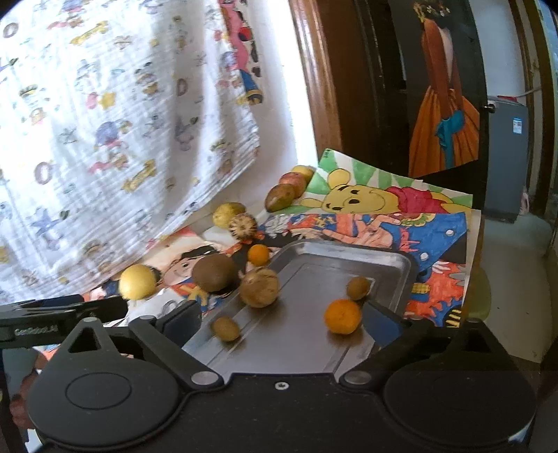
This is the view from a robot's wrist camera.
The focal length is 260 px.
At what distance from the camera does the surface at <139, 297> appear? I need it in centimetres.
35.4

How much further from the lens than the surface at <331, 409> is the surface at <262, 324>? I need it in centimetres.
24.7

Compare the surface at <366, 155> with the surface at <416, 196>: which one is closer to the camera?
surface at <416, 196>

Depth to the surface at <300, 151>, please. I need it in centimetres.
69.6

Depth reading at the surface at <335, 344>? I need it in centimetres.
24.8

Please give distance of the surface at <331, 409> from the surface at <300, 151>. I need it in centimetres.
71.0

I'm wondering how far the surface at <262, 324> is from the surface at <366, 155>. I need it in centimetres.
59.4

